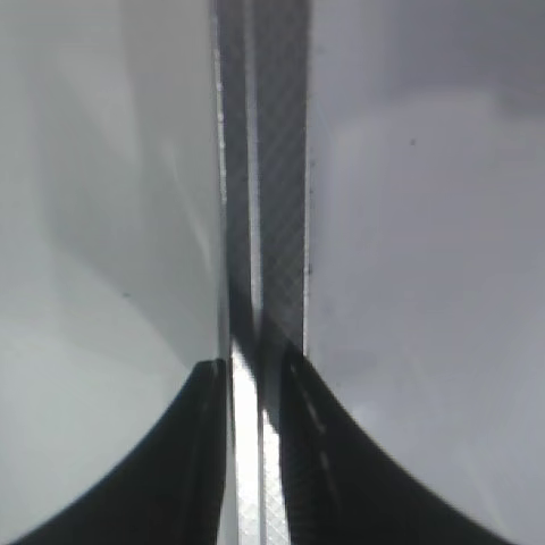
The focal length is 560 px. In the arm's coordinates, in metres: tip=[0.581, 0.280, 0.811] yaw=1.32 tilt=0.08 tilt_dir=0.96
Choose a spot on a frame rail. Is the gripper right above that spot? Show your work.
Frame rail: at (261, 169)
Going straight down, the gripper lands at: (254, 392)
Error right in the picture ~ 0.001 m
Error up in the picture ~ 0.052 m
Picture right, in the arm's axes = (cos(yaw), sin(yaw)) = (cos(1.32), sin(1.32)) = (0.248, 0.969)
Picture up, in the arm's axes = (-sin(yaw), cos(yaw)) = (-0.969, 0.248)
Move = error right * picture right + error up * picture up = 0.001 * (0.248, 0.969) + 0.052 * (-0.969, 0.248) = (-0.050, 0.014) m
Target = tip + move = (0.581, 0.280) + (-0.050, 0.014) = (0.531, 0.294) m
Length of the move = sqrt((-0.050)**2 + 0.014**2) = 0.052 m
Lined up (within 0.02 m)? 0.052 >= 0.02, so no
